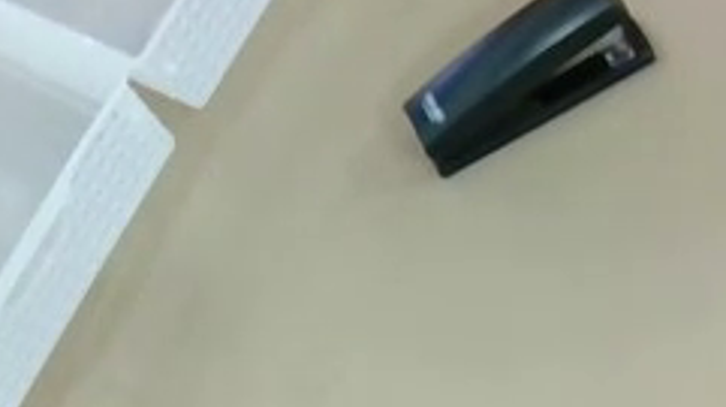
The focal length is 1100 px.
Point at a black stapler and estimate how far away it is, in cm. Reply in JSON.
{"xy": [570, 43], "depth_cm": 47.4}
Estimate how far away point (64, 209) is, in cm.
52.9
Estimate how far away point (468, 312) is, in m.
0.499
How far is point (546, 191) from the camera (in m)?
0.504
